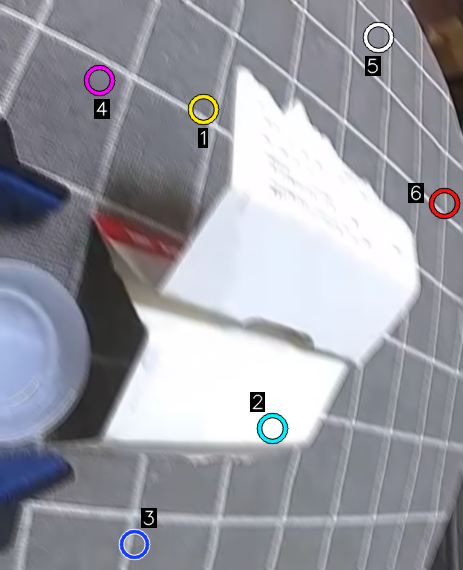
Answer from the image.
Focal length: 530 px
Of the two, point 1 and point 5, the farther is point 5.
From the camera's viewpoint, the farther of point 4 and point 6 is point 6.
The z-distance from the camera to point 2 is 13.5 cm.
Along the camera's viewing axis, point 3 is 13.6 cm out.
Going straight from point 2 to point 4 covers 10.8 cm.
